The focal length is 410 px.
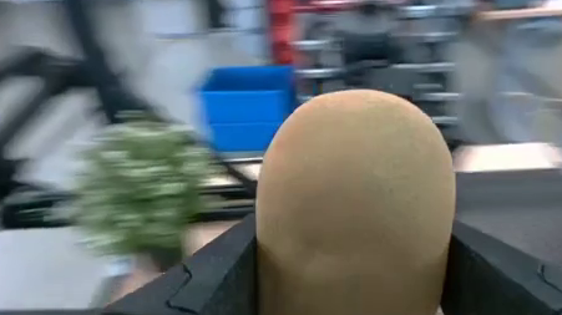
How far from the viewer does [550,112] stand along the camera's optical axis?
2.38m

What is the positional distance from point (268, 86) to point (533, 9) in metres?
1.43

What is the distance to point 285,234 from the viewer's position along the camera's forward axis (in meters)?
0.09

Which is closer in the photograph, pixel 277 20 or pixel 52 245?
pixel 52 245

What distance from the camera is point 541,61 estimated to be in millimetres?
3062

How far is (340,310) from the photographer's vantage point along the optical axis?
0.282 feet

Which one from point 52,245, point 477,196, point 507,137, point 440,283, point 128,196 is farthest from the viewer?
point 507,137

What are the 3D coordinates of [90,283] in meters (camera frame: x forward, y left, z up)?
(0.584, 0.270, -0.179)

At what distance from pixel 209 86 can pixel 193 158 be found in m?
1.94

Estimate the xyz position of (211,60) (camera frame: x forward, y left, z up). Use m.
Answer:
(3.487, 0.591, 0.830)

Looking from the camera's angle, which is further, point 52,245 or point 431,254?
point 52,245

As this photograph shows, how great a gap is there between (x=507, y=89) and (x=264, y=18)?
1.75 meters

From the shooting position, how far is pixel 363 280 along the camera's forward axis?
8.4cm

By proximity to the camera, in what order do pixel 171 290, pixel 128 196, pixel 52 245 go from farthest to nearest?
1. pixel 52 245
2. pixel 128 196
3. pixel 171 290

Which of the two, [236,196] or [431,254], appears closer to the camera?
[431,254]

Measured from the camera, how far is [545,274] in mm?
67

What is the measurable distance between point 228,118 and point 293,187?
86.78 inches

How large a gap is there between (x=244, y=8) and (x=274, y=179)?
2590 millimetres

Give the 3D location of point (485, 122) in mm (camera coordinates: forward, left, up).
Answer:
(2377, -1243, 212)

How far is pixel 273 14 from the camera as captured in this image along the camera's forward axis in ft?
8.02

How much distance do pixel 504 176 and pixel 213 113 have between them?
1.87m

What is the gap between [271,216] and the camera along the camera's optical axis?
89 mm

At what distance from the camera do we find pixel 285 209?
0.09 metres
